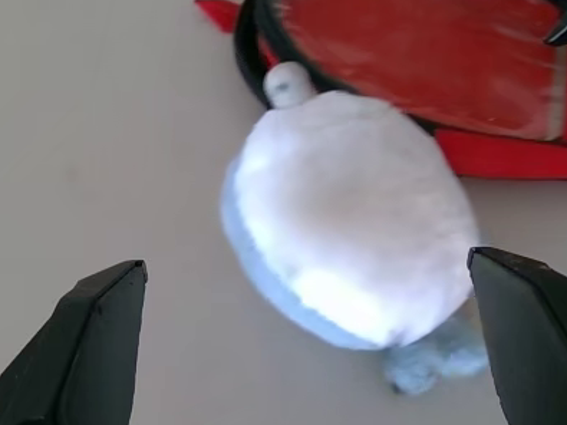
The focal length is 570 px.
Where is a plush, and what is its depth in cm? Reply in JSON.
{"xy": [350, 229], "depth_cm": 17.1}
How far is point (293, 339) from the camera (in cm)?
21.0
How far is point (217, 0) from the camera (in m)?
0.315
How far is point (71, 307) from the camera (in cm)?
9.6
